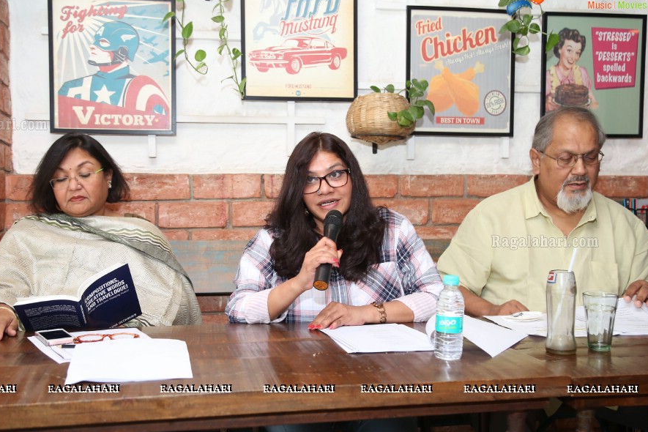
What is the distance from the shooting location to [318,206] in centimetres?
179

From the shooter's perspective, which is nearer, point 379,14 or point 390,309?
point 390,309

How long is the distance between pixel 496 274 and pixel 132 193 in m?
1.45

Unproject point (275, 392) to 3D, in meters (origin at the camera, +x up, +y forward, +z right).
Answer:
(-0.31, 1.01, -0.08)

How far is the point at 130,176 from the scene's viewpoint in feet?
7.73

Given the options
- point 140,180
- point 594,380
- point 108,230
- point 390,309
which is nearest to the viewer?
point 594,380

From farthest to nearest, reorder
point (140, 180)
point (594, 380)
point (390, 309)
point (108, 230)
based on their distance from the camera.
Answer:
1. point (140, 180)
2. point (108, 230)
3. point (390, 309)
4. point (594, 380)

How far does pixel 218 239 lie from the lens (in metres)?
2.41

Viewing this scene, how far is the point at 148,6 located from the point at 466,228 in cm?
154

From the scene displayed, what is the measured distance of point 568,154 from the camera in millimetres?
2009

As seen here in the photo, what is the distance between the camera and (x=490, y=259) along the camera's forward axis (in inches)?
79.6

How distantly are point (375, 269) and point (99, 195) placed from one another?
3.35 feet

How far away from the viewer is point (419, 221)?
8.39 ft

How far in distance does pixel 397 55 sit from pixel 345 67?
250 millimetres

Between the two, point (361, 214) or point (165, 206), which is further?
point (165, 206)

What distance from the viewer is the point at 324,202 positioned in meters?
1.78

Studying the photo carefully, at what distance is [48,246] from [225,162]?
821 mm

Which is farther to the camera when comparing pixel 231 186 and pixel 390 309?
pixel 231 186

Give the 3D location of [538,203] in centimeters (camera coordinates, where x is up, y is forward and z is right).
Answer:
(4, 205, 74)

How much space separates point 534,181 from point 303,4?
1.19 metres

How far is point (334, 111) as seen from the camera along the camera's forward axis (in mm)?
2539

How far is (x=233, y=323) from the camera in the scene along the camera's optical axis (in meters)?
1.66

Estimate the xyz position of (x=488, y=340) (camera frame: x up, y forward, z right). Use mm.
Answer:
(-291, 1366, 383)
